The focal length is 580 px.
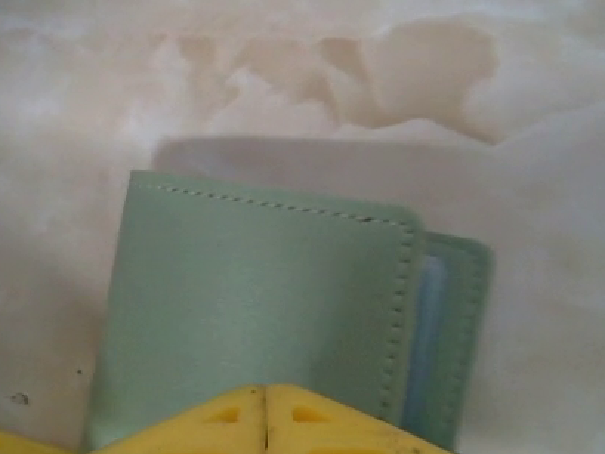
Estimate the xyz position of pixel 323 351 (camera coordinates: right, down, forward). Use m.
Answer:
(0.004, 0.023, 0.110)

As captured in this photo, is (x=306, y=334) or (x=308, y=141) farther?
(x=308, y=141)

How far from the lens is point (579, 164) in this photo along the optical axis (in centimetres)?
12.8

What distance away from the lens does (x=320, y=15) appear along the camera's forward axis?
0.454ft

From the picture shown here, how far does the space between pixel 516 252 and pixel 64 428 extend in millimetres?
119

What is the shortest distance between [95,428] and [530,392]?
0.098 metres

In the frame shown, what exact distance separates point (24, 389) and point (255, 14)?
114 mm

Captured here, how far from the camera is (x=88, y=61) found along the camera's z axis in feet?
0.489

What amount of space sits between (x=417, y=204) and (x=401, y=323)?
0.119ft

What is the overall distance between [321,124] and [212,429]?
81 mm

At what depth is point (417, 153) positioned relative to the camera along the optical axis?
13.4 cm

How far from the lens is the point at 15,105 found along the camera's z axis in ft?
0.501

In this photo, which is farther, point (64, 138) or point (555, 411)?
point (64, 138)

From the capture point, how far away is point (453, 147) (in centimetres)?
13.3

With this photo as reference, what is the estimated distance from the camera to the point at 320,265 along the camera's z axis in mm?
112

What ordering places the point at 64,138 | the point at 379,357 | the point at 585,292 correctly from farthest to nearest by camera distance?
the point at 64,138
the point at 585,292
the point at 379,357

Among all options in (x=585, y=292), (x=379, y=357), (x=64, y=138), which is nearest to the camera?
(x=379, y=357)

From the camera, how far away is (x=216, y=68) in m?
0.143

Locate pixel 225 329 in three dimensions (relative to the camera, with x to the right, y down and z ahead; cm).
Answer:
(-1.6, 2.1, 12.0)

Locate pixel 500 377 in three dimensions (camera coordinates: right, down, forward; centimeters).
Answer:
(4.3, 3.2, 13.0)

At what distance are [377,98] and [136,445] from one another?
94 millimetres

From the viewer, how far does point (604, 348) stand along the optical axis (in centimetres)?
12.7
